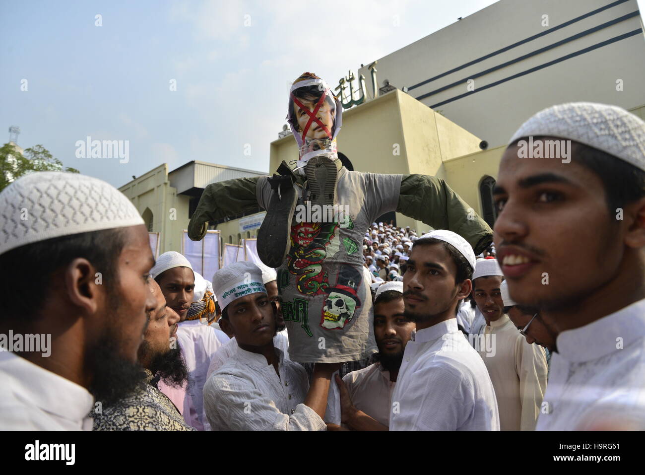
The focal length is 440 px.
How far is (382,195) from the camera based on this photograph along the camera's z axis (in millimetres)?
2537

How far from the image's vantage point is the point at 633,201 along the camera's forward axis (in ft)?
3.07

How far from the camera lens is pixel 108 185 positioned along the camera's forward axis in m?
1.17

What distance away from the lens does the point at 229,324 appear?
263 centimetres

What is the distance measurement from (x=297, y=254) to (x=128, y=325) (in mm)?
1288

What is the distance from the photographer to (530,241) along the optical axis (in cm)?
97

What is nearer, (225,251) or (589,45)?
(225,251)

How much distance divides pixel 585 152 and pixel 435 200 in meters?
1.49

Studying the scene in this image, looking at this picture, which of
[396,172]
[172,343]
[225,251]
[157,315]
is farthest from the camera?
[396,172]

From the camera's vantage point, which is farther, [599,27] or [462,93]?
[462,93]

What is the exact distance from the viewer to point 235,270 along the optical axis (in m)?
2.61

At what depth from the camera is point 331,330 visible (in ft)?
7.34

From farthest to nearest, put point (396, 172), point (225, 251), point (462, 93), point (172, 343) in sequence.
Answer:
1. point (462, 93)
2. point (396, 172)
3. point (225, 251)
4. point (172, 343)

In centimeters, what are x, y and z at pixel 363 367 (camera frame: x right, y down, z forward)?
(27, 84, 285)

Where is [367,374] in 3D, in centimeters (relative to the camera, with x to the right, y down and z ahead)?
(28, 85, 272)

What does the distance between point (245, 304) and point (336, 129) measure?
1.24 metres

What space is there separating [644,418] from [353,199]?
180 centimetres

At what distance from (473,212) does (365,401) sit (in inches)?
49.8

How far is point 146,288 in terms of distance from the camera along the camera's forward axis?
1231mm

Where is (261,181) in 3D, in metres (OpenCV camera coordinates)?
(-0.37, -0.34, 2.66)

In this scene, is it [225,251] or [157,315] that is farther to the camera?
[225,251]

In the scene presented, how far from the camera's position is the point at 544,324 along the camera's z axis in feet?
6.95

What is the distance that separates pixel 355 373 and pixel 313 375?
612 millimetres
